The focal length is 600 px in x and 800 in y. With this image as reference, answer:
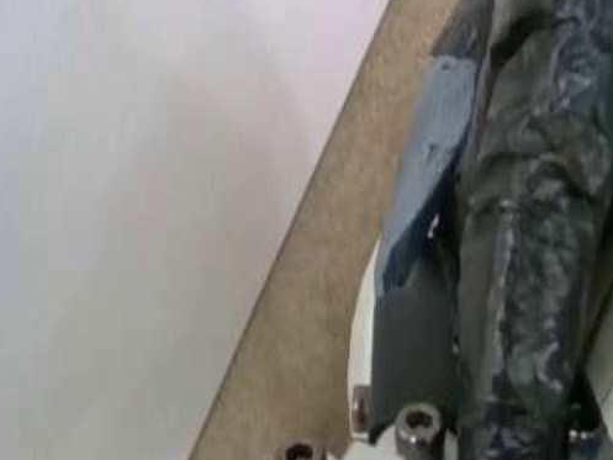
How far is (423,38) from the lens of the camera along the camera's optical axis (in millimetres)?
600

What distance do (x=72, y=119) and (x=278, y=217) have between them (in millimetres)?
238

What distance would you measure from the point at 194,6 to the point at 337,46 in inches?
8.06

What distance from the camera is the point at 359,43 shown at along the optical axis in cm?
57.1

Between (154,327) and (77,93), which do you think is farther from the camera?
(154,327)

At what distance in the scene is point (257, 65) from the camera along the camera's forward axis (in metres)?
0.418

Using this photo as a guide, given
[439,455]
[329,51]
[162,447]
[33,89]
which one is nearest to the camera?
[439,455]

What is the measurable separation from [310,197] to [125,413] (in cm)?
22.6

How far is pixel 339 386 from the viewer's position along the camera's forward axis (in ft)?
1.573

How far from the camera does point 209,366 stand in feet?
1.523

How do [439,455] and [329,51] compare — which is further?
[329,51]

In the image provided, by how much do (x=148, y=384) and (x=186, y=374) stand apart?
4.4 centimetres

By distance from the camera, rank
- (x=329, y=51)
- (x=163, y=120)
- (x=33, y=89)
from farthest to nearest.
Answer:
(x=329, y=51) > (x=163, y=120) > (x=33, y=89)

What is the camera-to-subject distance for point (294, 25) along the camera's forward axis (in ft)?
1.476

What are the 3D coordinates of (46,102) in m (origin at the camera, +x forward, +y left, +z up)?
(0.273, 0.105, 0.039)

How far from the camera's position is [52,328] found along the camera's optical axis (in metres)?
0.308

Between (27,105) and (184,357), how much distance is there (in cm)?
19.6

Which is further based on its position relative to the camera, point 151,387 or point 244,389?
point 244,389

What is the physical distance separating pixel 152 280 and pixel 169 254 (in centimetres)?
1.6

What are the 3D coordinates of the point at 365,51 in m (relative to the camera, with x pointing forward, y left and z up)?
(0.589, -0.059, 0.128)

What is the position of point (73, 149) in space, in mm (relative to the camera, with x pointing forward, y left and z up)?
(292, 102, 26)

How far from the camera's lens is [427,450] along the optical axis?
0.316ft

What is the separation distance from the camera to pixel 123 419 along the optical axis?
0.383 metres
